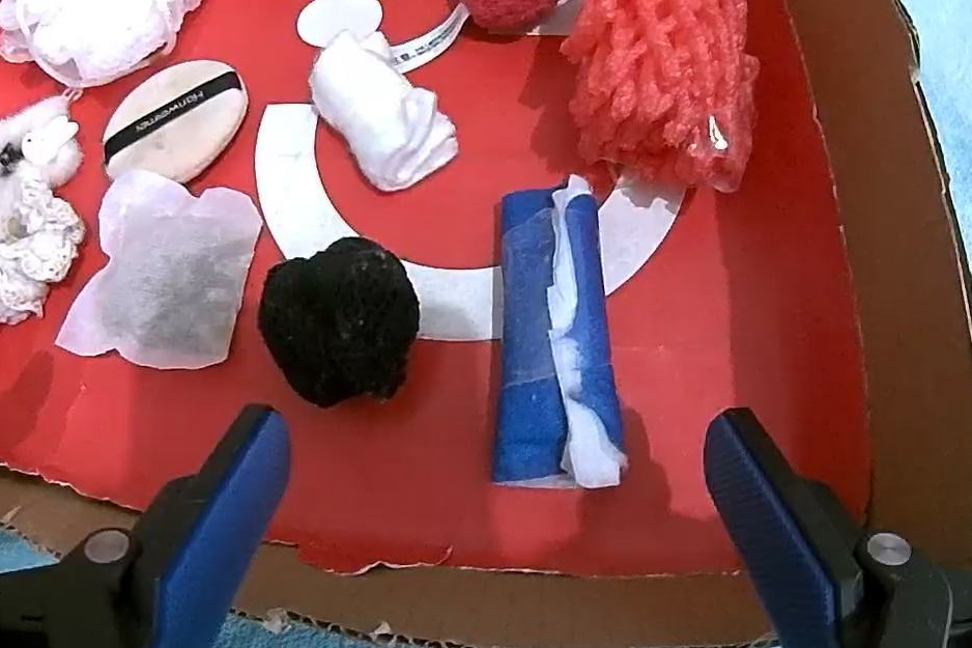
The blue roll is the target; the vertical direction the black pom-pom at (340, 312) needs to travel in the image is down.
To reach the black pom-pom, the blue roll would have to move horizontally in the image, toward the left.
